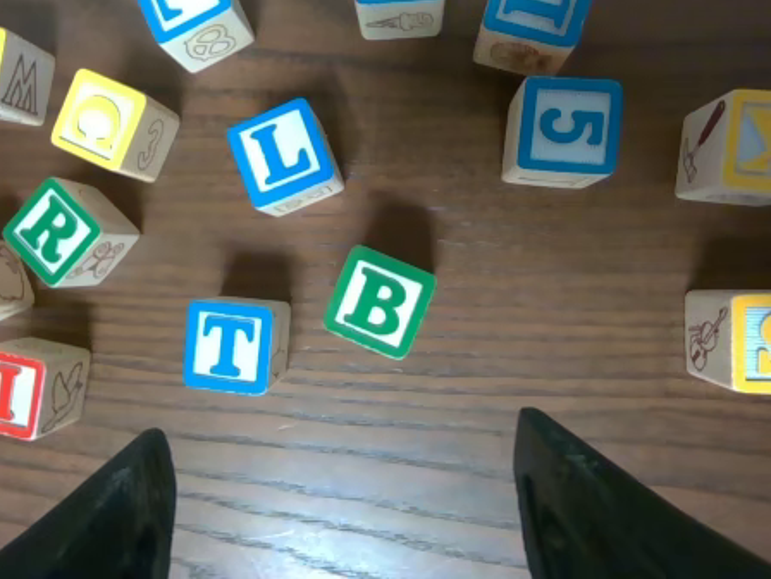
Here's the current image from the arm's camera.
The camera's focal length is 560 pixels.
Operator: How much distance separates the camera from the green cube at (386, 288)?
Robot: Around 7.2 inches.
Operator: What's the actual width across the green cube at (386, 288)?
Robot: Around 1.1 inches.
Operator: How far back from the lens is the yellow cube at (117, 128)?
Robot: Around 7.8 inches.
